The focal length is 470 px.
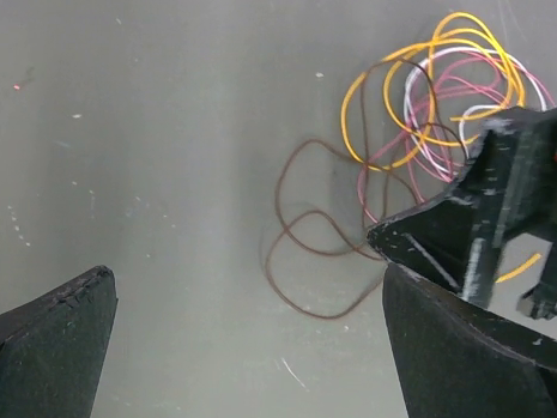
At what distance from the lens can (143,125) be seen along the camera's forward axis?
0.31 meters

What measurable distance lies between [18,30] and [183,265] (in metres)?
0.19

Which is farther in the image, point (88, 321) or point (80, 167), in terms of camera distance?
point (80, 167)

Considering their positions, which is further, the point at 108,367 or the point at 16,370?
the point at 108,367

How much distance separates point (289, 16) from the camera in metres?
0.34

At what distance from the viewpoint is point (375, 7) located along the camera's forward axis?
0.36m

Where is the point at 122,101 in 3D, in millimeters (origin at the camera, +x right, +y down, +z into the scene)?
(-104, -72, 307)

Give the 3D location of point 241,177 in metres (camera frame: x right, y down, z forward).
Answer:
(-0.026, -0.022, 0.327)

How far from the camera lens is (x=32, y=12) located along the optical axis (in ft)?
0.96

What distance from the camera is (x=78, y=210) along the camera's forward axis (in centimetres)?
29.7

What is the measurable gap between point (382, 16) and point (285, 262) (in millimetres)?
200

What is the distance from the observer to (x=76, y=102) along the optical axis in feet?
0.98

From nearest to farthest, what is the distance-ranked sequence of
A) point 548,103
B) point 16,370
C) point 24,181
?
1. point 16,370
2. point 24,181
3. point 548,103

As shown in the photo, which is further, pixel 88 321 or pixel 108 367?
pixel 108 367

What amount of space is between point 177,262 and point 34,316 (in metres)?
0.22

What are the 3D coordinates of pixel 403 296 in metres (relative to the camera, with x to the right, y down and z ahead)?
(0.034, 0.024, 0.130)

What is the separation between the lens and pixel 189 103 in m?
0.32

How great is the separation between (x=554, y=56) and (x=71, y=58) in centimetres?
37.7

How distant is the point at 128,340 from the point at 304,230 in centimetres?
14.3

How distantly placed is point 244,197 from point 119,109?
10.3cm

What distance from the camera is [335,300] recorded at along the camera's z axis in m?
0.34

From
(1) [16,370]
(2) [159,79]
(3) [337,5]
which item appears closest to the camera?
(1) [16,370]

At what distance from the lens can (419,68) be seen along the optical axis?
1.201 feet
